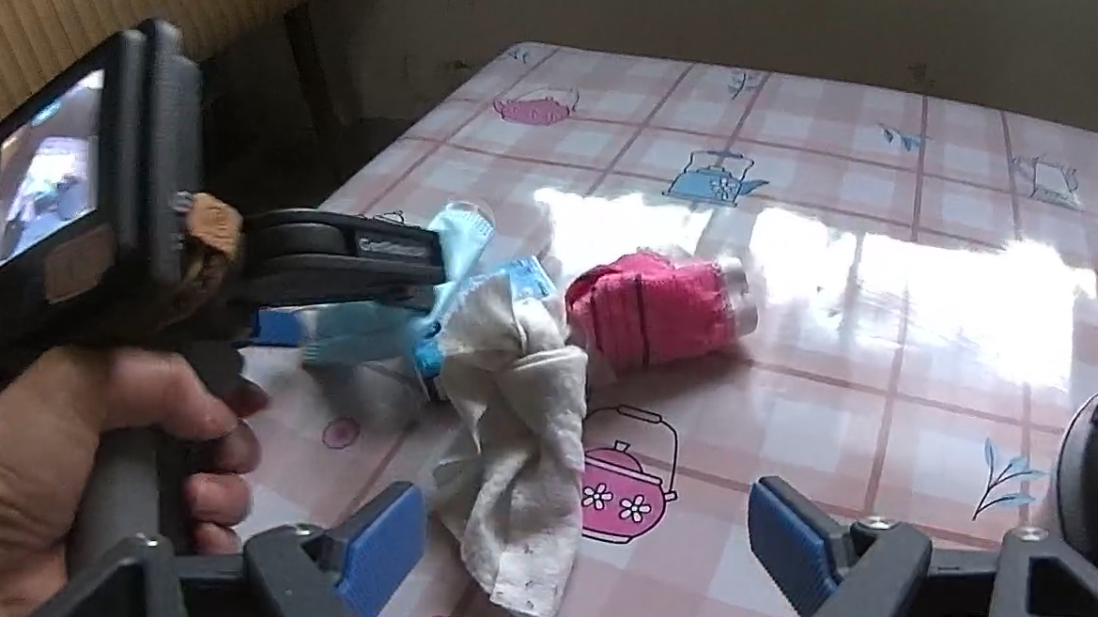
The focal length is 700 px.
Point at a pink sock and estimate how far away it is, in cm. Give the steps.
Pixel: (642, 311)
Opposite edges: (573, 325), (748, 285)
Size in the image = sqrt((748 - 573)**2 + (325 - 285)**2) = 180 px
Real size ~ 8.4 cm
Distance from the camera = focal length * real size / size in the image = 700 * 8.4 / 180 = 32.7 cm
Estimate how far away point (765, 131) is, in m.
0.472
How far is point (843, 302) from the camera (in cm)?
34.0
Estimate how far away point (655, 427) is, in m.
0.300
